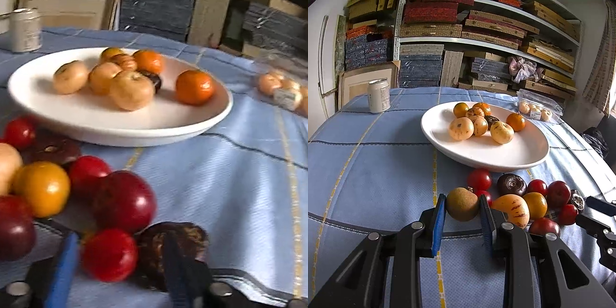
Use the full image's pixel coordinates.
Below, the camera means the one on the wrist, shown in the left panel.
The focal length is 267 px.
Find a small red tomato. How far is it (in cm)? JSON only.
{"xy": [109, 255], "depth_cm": 13.5}
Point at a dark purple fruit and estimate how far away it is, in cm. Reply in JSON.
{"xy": [152, 248], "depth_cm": 14.4}
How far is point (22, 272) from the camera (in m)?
0.146
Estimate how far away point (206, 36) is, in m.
1.180
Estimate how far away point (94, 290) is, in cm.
14.2
